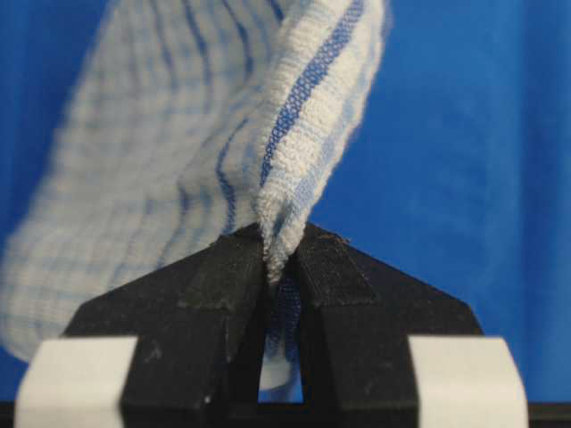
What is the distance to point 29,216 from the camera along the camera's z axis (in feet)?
0.992

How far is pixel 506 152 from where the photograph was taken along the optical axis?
0.302m

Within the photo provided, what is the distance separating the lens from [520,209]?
298 millimetres

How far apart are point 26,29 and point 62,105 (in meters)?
0.050

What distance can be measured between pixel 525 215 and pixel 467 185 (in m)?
0.034

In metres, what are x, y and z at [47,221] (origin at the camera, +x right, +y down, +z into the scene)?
(-0.120, 0.006, 0.299)

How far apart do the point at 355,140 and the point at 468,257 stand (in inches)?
3.35

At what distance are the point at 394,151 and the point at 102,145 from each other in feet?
0.515

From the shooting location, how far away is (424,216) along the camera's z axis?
0.298 m

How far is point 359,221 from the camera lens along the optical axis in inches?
11.72

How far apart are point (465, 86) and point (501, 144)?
3.7 cm

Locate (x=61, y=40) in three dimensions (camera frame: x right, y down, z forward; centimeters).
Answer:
(-11.9, -9.5, 31.5)

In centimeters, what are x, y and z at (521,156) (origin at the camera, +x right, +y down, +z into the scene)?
(13.1, -2.9, 30.1)

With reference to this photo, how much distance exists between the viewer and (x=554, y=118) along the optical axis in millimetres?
302

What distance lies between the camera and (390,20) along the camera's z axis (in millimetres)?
311

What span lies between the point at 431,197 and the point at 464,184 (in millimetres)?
19

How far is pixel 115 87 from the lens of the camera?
1.006 feet

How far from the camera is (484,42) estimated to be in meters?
0.309
